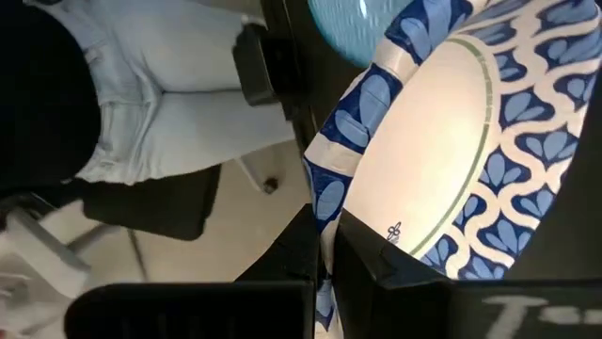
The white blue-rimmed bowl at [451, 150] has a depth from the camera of sixteen centimetres.
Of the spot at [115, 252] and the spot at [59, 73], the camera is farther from the spot at [115, 252].
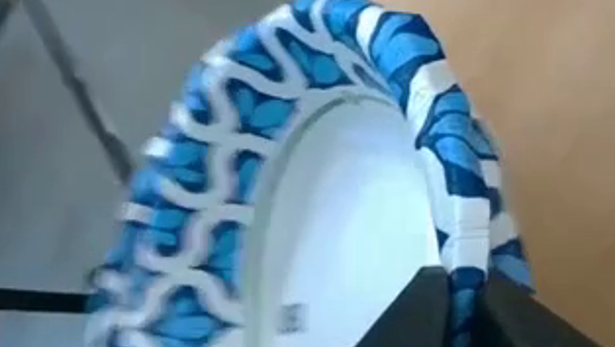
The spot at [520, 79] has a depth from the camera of twenty-two centimetres.
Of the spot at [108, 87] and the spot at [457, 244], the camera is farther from the spot at [108, 87].
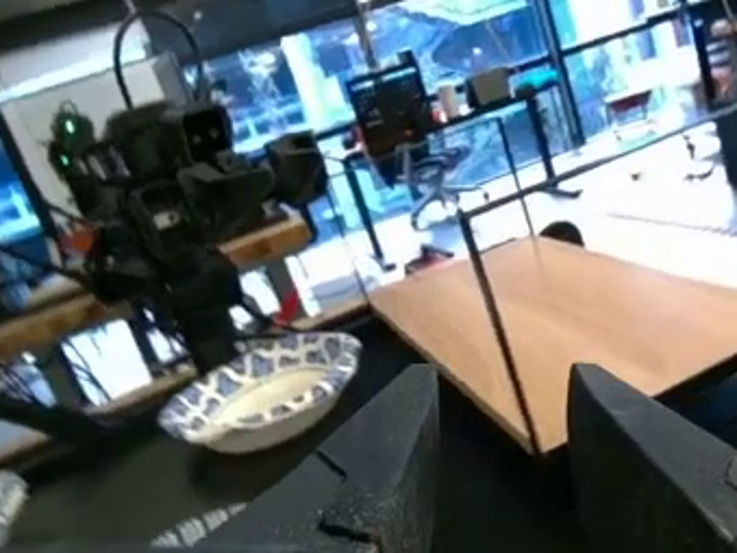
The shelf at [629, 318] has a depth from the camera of forty-seven centimetres.
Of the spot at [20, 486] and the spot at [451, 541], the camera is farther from the spot at [20, 486].
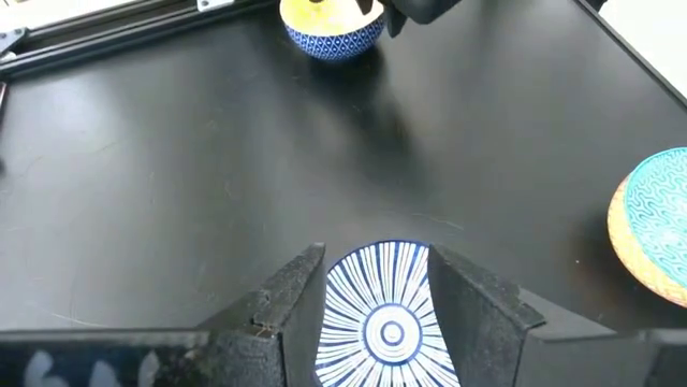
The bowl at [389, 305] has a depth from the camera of twenty-seven centimetres.
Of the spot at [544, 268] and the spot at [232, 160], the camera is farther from the spot at [232, 160].
